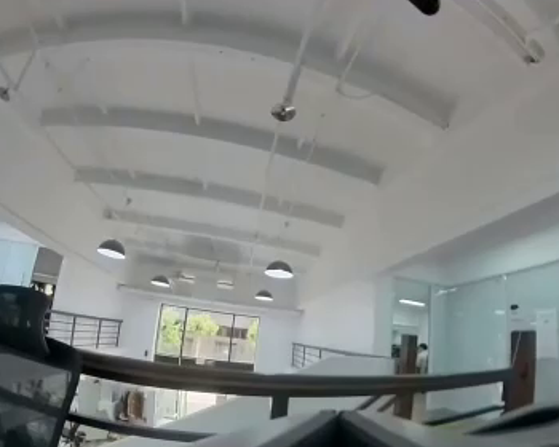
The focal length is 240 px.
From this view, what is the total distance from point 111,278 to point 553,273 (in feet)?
29.710

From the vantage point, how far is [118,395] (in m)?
4.985

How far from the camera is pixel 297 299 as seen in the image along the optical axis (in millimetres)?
6267

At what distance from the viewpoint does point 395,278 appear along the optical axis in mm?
3650

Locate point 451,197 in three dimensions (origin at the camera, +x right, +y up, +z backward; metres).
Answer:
(1.719, 0.362, -2.145)

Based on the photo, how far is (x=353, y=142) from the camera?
3284mm

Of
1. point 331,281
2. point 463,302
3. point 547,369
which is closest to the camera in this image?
point 547,369

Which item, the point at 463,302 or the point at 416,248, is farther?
the point at 463,302

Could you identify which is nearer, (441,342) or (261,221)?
(441,342)

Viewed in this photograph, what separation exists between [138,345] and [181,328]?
131.0cm

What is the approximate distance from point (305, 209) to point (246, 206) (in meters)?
1.124

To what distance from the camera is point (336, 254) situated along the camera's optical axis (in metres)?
4.948

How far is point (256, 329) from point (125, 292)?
11.879 ft

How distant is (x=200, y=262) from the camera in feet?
20.962

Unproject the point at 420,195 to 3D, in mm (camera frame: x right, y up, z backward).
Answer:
(1676, 414, -2675)

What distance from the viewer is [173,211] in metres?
5.383

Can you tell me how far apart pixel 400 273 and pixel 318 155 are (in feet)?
7.366

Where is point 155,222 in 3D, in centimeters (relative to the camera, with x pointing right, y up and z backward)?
(-281.6, 10.9, -552.6)

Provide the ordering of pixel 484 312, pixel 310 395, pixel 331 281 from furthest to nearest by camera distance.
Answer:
pixel 331 281, pixel 484 312, pixel 310 395

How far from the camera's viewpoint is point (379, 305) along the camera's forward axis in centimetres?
338.6

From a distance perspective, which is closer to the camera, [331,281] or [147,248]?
[331,281]

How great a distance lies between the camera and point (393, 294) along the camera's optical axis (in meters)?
3.492

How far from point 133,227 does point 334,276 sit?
16.322ft
